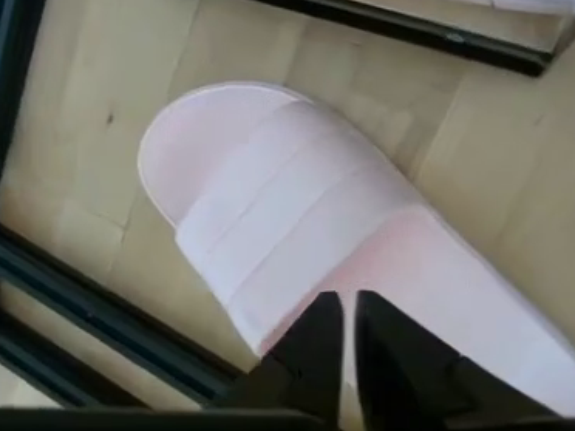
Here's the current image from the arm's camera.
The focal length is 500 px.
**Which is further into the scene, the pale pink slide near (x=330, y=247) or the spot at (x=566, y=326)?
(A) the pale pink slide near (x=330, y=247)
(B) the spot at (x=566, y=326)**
B

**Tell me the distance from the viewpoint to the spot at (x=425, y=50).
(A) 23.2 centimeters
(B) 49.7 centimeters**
A

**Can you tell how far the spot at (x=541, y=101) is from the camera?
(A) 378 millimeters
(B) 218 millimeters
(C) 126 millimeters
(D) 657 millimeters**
B

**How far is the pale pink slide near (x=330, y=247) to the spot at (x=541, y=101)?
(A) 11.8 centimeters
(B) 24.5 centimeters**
A

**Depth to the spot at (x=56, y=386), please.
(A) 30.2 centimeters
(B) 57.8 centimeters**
A

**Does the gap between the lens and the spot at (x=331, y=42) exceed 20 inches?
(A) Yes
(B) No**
B

